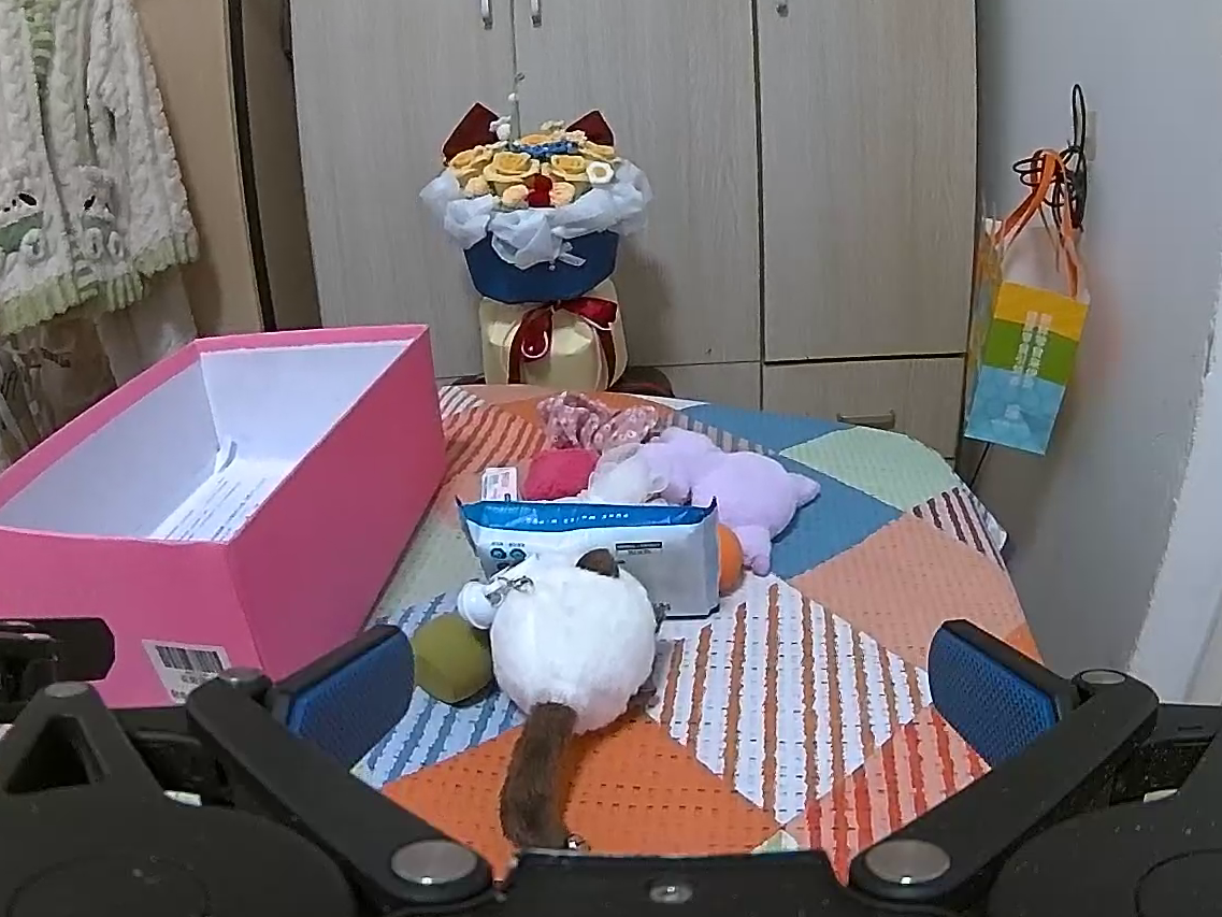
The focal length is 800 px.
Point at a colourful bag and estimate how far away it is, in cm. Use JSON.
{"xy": [1031, 299], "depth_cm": 76.5}
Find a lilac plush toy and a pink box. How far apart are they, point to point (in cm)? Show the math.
Lilac plush toy: at (756, 498), depth: about 46.9 cm
Pink box: at (225, 449), depth: about 56.6 cm
Gap in the image plane: about 40.4 cm
Depth gap = 56.6 - 46.9 = 9.7 cm
Total distance = sqrt(gap in the image plane^2 + depth gap^2) = sqrt(40.4^2 + 9.7^2) = 41.5 cm
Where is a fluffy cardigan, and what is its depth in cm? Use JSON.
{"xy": [33, 183], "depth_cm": 82.2}
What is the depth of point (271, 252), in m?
1.26
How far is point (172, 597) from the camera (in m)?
0.28
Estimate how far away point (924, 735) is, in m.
0.32
